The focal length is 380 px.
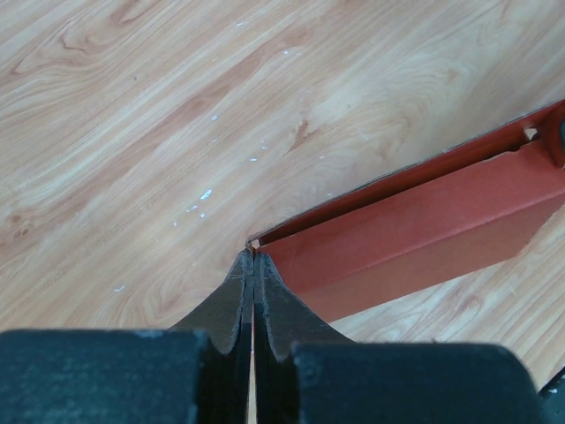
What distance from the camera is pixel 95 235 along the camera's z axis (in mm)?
235

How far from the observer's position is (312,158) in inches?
9.82

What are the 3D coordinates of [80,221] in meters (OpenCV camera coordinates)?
(-0.130, 0.006, 0.236)

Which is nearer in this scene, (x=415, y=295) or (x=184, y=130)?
(x=415, y=295)

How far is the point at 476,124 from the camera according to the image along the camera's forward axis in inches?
10.13

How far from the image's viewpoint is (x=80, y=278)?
228 mm

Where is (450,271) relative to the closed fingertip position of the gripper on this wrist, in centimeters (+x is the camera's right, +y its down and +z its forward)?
(8.7, 0.8, 2.8)

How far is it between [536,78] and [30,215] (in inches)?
13.69

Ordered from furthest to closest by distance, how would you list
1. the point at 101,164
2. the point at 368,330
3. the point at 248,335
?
the point at 101,164, the point at 368,330, the point at 248,335

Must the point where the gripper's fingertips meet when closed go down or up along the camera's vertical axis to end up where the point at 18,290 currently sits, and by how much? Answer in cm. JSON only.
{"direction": "down", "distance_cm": 3.0}

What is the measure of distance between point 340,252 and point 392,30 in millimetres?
197

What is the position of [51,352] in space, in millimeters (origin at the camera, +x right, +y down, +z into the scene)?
(-20, 12, 31)

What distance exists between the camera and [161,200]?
241 millimetres

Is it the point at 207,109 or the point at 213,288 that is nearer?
the point at 213,288

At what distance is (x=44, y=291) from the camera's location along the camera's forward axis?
0.23m

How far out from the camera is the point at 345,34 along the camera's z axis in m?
0.27

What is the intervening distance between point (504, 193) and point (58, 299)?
0.791 feet

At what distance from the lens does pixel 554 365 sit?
22.3 centimetres

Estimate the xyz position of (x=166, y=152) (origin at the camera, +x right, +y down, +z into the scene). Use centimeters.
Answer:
(-7.7, -3.9, 24.8)

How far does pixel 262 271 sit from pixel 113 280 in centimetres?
14.8

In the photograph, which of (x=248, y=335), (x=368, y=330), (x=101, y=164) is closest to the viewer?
(x=248, y=335)

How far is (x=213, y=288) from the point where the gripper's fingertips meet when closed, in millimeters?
90

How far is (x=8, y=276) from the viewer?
227 millimetres

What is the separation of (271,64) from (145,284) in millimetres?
170

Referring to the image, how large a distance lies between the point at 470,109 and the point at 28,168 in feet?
0.97

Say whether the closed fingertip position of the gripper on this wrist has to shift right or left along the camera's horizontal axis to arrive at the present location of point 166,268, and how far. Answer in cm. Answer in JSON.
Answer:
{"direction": "left", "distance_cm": 6.0}

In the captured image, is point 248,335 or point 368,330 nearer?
point 248,335
